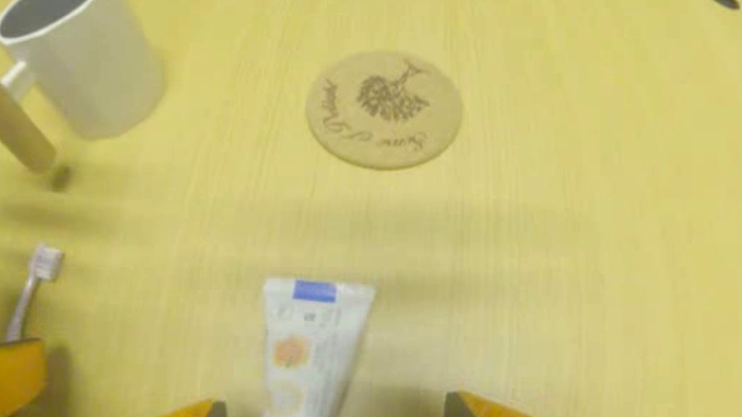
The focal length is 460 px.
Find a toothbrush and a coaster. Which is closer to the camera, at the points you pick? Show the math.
Toothbrush: pixel (44, 263), depth ≈ 21.8 cm
Coaster: pixel (380, 99), depth ≈ 26.5 cm
Comparison: 21.8 < 26.5
Closer: toothbrush
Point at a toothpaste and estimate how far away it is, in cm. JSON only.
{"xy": [317, 310], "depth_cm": 19.3}
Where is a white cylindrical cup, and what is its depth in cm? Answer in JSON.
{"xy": [70, 34], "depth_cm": 19.1}
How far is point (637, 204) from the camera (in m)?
0.218
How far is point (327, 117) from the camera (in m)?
0.261
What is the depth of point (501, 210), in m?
0.225
